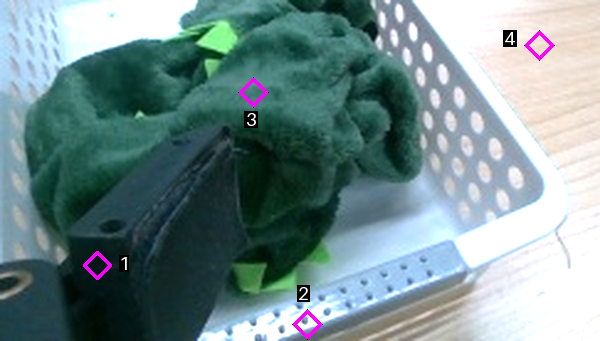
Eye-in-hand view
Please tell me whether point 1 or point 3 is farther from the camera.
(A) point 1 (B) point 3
B
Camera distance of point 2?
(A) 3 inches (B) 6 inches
B
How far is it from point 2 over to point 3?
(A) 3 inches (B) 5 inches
A
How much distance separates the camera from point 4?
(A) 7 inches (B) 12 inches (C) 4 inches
B
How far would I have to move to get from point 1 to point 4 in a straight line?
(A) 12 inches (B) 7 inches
A
